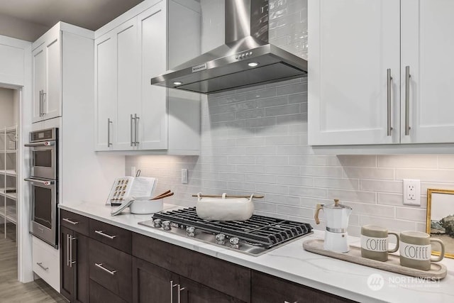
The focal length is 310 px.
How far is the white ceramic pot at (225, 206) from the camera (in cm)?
180.4
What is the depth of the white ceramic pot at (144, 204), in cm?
235.5
